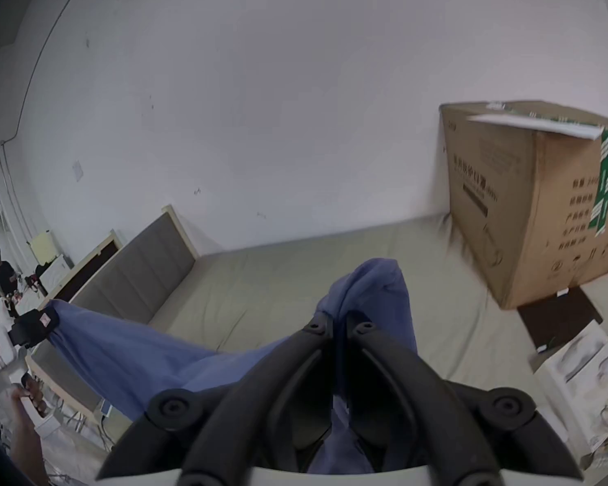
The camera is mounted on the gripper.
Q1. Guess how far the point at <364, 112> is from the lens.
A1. 0.806m.

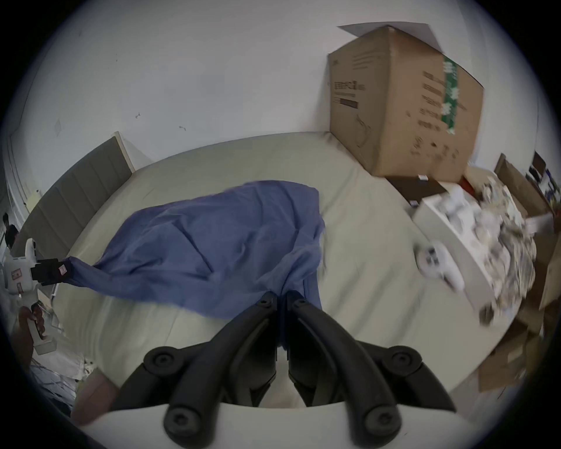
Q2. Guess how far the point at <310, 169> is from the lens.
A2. 0.527m.

